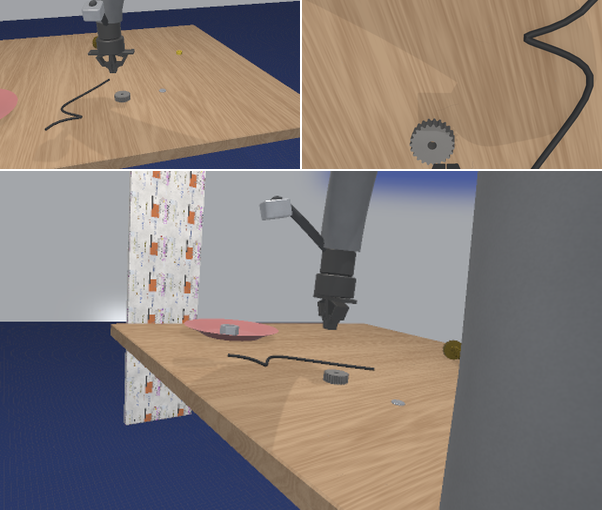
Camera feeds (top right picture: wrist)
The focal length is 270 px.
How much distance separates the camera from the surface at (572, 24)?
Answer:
23.1cm.
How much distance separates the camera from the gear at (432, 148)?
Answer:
24.9cm.
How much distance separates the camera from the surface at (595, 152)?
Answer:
26.3cm.
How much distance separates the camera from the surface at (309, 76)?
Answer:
24.4cm.
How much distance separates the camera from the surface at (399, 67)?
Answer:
24.2cm.
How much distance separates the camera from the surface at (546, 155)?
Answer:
25.7cm.
